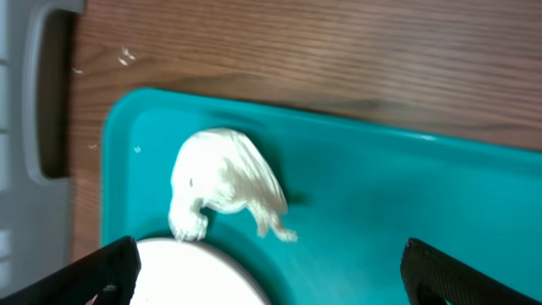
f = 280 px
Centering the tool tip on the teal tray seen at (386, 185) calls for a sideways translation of 8 cm right.
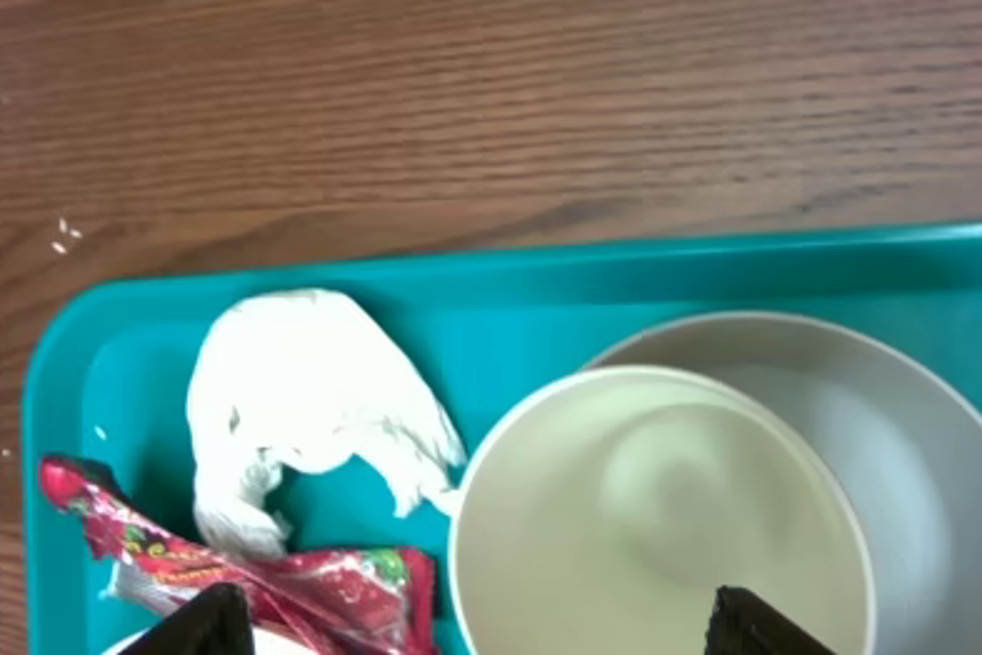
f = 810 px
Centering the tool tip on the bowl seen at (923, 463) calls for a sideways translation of 10 cm right.
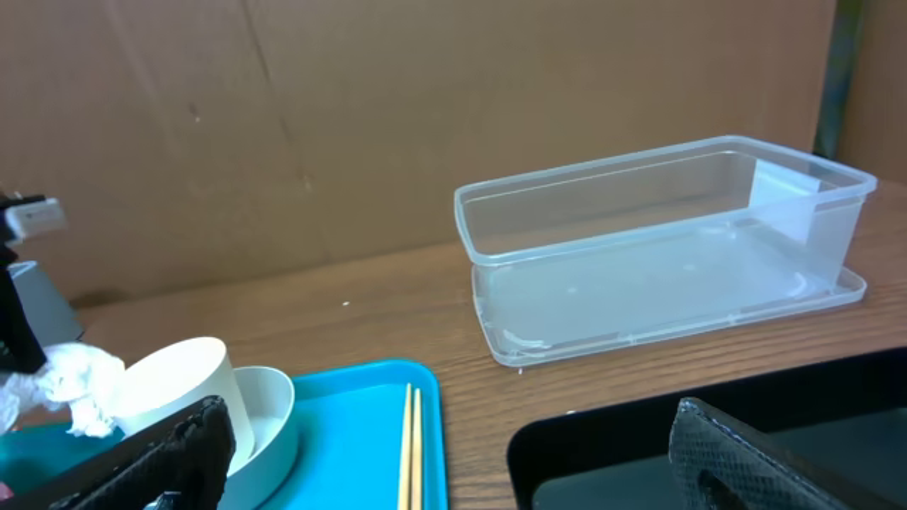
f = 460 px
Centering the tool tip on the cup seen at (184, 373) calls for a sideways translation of 18 cm left.
